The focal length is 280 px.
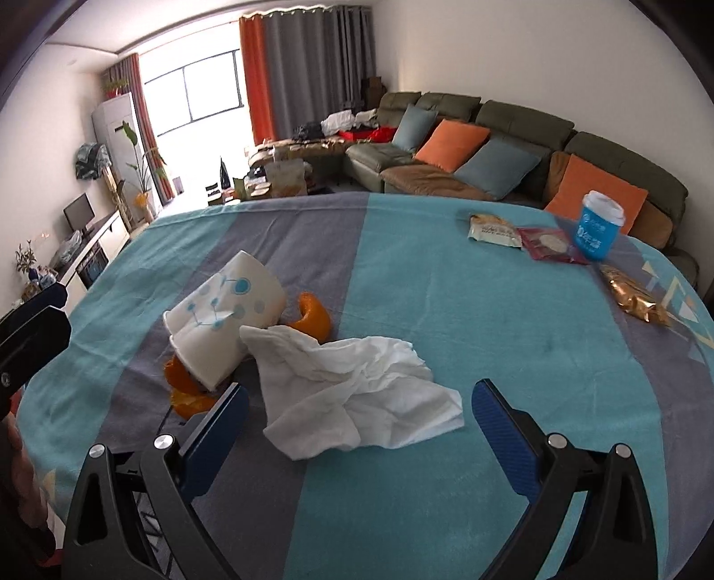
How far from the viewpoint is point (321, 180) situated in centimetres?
212.9

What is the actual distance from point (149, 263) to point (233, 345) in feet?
0.789

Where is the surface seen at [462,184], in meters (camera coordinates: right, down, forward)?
(0.540, -0.656, 1.259)

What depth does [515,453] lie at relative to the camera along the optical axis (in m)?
0.067

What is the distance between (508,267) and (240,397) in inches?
9.31

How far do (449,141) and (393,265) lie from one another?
1.659 m

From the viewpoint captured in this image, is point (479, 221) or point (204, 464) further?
point (479, 221)

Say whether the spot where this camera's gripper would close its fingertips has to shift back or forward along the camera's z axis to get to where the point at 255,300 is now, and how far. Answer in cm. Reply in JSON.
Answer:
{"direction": "forward", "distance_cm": 2.3}

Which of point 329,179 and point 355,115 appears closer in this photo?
point 329,179

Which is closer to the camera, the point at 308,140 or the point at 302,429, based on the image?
the point at 302,429

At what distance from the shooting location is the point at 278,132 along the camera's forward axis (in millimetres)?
2839

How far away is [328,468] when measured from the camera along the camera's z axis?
11.9 centimetres

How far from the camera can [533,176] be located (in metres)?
1.068

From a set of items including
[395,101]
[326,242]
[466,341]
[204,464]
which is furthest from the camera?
[395,101]

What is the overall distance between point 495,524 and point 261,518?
0.112 metres

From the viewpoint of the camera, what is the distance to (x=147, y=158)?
2188 millimetres

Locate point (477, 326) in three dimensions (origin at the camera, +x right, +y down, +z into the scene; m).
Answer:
(0.082, 0.012, 0.180)

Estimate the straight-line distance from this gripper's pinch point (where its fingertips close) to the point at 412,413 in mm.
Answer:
31

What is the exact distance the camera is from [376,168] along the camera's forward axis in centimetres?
159.8

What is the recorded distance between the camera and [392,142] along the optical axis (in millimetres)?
1926

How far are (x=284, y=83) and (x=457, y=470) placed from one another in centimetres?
378.2

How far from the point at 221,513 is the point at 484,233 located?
31.6cm

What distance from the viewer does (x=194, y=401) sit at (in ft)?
0.450

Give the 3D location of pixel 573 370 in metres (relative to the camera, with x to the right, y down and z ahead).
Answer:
(0.146, 0.042, 0.143)

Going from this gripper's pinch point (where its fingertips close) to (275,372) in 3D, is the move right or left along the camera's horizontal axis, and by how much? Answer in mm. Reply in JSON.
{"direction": "left", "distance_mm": 44}

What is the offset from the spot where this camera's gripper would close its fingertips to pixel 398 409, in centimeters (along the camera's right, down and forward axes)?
(1.9, 1.5, 0.5)

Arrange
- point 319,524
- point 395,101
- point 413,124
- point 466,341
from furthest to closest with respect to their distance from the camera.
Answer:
point 395,101, point 413,124, point 466,341, point 319,524
